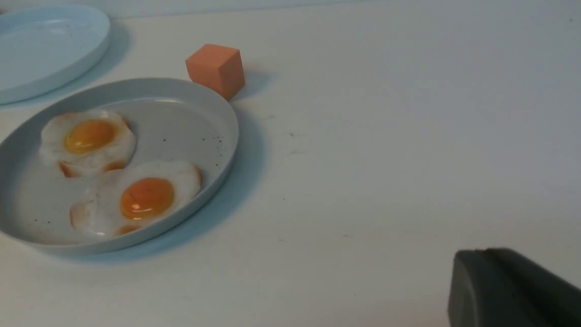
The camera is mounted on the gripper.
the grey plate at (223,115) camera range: 14.9 in
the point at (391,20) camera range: 19.8 in
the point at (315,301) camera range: 10.2 in
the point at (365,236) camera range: 11.4 in
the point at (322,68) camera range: 17.4 in
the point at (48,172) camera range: 14.1 in
